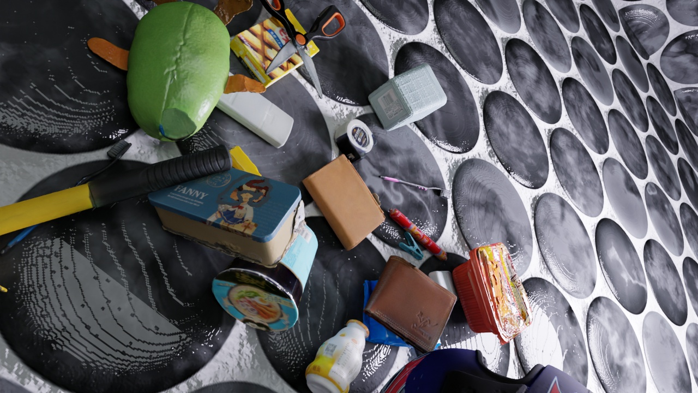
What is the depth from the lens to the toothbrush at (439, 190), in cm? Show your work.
Edges: (379, 175), (449, 196)
True size across the view: about 13.5 cm
Size in the image = sqrt((449 - 379)^2 + (196 - 175)^2) = 73 px
Focal length: about 500 px
Distance from the camera = focal length * true size / size in the image = 500 * 13.5 / 73 = 92.5 cm
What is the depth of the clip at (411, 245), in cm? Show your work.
Edges: (399, 242), (422, 258)
True size across the view: about 4.9 cm
Size in the image = sqrt((422 - 399)^2 + (258 - 242)^2) = 28 px
Distance from the camera = focal length * true size / size in the image = 500 * 4.9 / 28 = 87.5 cm
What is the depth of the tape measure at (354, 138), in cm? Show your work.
Edges: (343, 124), (365, 155)
True size across the view: about 6.7 cm
Size in the image = sqrt((365 - 343)^2 + (155 - 124)^2) = 38 px
Distance from the camera = focal length * true size / size in the image = 500 * 6.7 / 38 = 88.2 cm
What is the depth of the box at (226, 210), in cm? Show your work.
Edges: (147, 194), (291, 240)
True size across the view: about 18.0 cm
Size in the image = sqrt((291 - 147)^2 + (240 - 194)^2) = 151 px
Distance from the camera = focal length * true size / size in the image = 500 * 18.0 / 151 = 59.6 cm
